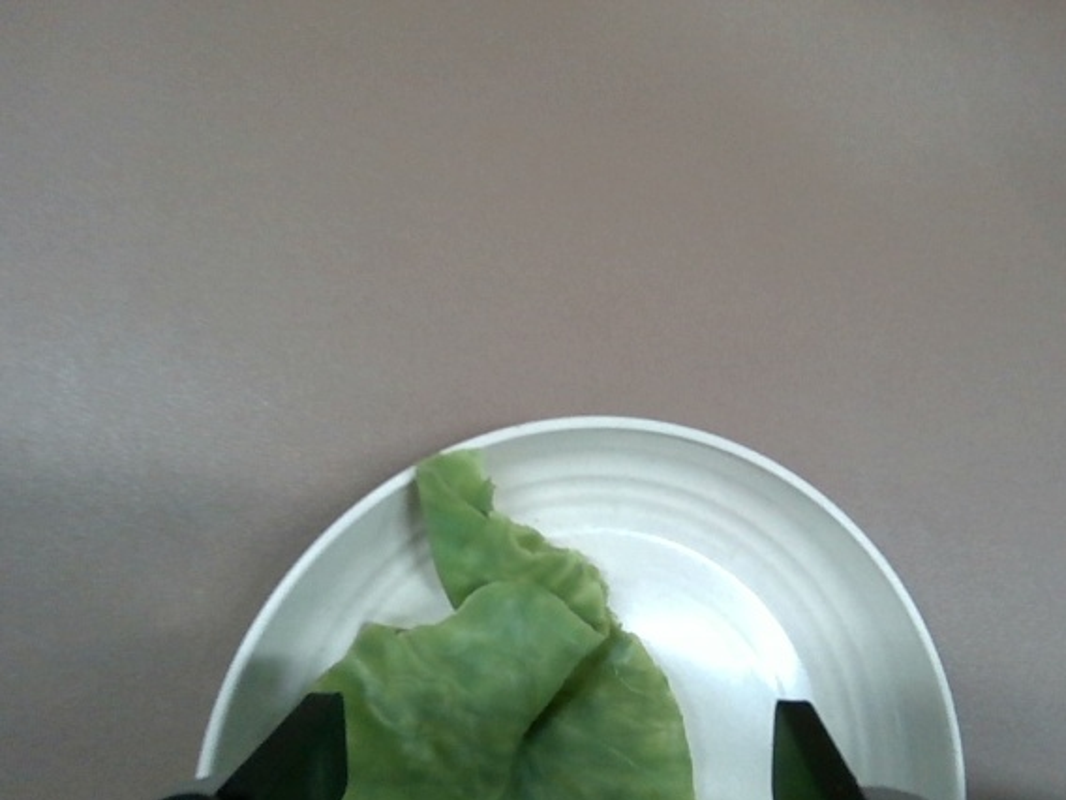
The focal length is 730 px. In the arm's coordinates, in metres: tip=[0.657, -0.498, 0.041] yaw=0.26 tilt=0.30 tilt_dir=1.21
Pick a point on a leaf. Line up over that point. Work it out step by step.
Leaf: at (517, 752)
Going straight down, the gripper lands at: (549, 711)
Gap right in the picture ≈ -0.008 m
Gap up in the picture ≈ -0.010 m
Picture right, in the arm's axes = (cos(yaw), sin(yaw)) = (cos(0.26), sin(0.26)) = (0.966, 0.257)
Picture up, in the arm's axes = (-sin(yaw), cos(yaw)) = (-0.257, 0.966)
Move = gap right * picture right + gap up * picture up = -0.008 * (0.966, 0.257) + (-0.010) * (-0.257, 0.966) = (-0.005, -0.012) m
New position = tip + move = (0.657, -0.498) + (-0.005, -0.012) = (0.652, -0.510) m
Length of the move = sqrt((-0.005)^2 + (-0.012)^2) = 0.013 m
Lined up before moving (within 0.02 m)? 0.013 < 0.02, so yes
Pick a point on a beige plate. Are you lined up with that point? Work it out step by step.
Beige plate: at (826, 583)
Going straight down, the gripper lands at: (549, 711)
Gap right in the picture ≈ 0.081 m
Gap up in the picture ≈ 0.032 m
Picture right, in the arm's axes = (cos(yaw), sin(yaw)) = (cos(0.26), sin(0.26)) = (0.966, 0.257)
Picture up, in the arm's axes = (-sin(yaw), cos(yaw)) = (-0.257, 0.966)
Move = gap right * picture right + gap up * picture up = 0.081 * (0.966, 0.257) + 0.032 * (-0.257, 0.966) = (0.070, 0.052) m
New position = tip + move = (0.657, -0.498) + (0.070, 0.052) = (0.727, -0.446) m
Length of the move = sqrt(0.070^2 + 0.052^2) = 0.087 m
Lined up (within 0.02 m)? 0.087 >= 0.02, so no
